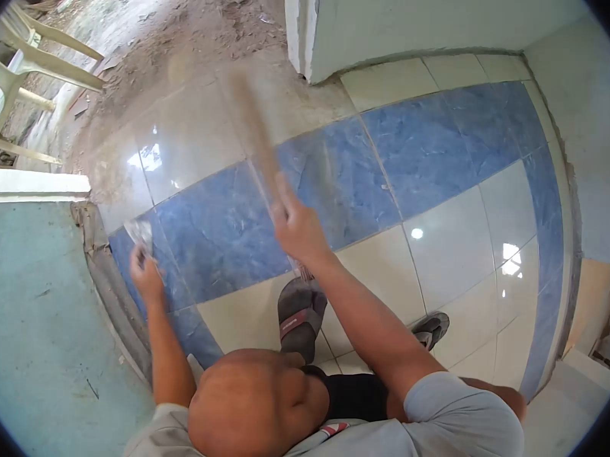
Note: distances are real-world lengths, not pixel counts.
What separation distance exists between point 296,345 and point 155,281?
1.148 feet

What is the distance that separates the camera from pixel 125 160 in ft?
1.747

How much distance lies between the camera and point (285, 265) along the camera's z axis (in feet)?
1.903

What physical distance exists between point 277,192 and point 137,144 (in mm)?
494

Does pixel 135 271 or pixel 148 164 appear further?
pixel 148 164

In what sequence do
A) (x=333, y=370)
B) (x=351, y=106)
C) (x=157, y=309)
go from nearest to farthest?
(x=157, y=309) → (x=351, y=106) → (x=333, y=370)

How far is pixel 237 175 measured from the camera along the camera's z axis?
1.833 ft

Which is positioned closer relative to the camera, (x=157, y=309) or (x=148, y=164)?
(x=157, y=309)

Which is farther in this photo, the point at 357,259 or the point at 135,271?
the point at 357,259

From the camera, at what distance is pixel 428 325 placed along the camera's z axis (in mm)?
557

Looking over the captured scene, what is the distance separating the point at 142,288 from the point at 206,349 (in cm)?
30.5

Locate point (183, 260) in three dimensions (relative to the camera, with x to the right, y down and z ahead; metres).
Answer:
(-0.327, 0.090, 0.569)

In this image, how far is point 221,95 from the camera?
524 mm

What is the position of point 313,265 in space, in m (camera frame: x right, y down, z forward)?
(0.014, 0.059, 0.375)

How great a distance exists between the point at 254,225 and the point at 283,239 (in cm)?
19.9

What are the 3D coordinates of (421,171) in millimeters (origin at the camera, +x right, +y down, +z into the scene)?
(308, -147, 554)

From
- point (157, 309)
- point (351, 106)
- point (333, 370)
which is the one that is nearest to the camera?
point (157, 309)

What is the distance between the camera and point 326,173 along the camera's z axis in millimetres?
558

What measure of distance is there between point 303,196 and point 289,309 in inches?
11.07

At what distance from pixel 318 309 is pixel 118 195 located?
0.667m

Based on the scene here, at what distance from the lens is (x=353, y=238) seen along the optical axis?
0.573 metres

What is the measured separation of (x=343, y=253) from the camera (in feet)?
1.897

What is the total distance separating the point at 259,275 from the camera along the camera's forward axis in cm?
58.2
